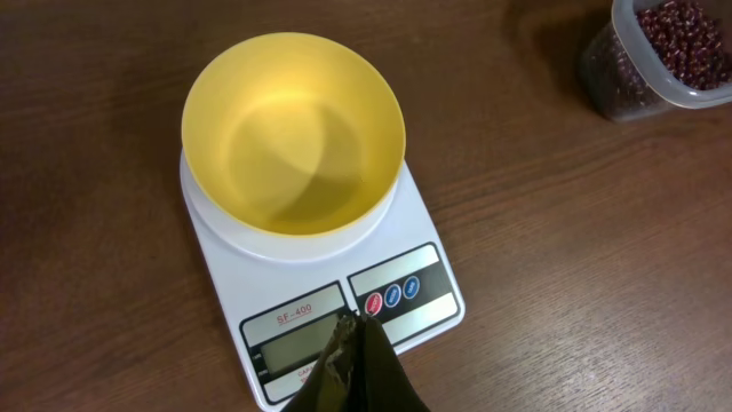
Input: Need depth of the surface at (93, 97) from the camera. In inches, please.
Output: 10.6 inches.
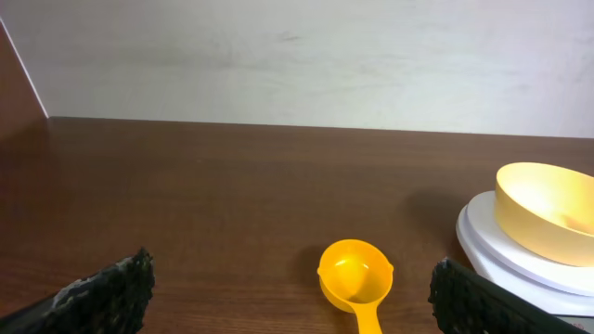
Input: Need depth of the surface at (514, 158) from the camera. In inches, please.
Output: 20.6 inches.
